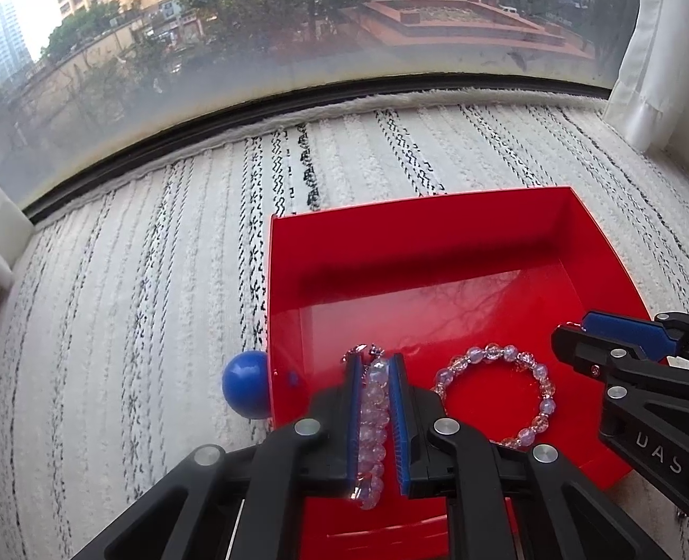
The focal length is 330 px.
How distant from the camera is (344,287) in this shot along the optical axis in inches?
8.45

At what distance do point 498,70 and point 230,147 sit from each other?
37.0cm

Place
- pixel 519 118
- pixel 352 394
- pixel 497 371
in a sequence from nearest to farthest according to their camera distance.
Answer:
1. pixel 352 394
2. pixel 497 371
3. pixel 519 118

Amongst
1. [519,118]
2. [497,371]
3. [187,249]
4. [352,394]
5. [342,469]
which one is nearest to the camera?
[342,469]

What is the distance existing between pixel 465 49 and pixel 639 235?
0.308 meters

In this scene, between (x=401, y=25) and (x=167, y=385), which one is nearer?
(x=167, y=385)

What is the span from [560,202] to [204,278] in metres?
0.269

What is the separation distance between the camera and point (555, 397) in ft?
0.512

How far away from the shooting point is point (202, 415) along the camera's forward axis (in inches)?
6.96

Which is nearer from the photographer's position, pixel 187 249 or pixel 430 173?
pixel 187 249

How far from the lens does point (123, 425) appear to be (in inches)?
6.84

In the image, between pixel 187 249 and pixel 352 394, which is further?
pixel 187 249

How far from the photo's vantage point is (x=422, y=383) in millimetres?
175

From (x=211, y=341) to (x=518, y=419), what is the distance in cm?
19.8

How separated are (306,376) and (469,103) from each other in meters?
0.366

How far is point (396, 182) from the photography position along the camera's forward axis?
0.271 metres

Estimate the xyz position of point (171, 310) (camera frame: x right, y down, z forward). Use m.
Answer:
(-0.132, 0.022, 0.223)

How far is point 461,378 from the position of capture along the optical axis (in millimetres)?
172

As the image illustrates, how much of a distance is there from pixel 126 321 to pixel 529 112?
0.507 m

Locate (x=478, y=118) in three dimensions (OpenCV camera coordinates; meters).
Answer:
(0.156, -0.194, 0.331)

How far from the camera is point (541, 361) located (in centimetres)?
17.0

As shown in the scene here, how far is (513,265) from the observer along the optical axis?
0.211m

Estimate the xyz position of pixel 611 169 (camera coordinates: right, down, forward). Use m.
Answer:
(0.310, -0.133, 0.271)
